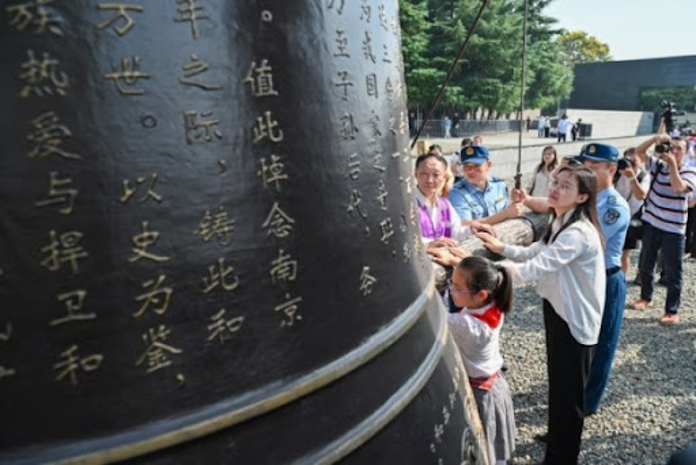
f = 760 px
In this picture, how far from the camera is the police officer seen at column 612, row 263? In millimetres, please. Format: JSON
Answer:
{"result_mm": 4782}
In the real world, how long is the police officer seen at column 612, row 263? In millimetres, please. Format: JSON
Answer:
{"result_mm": 1702}
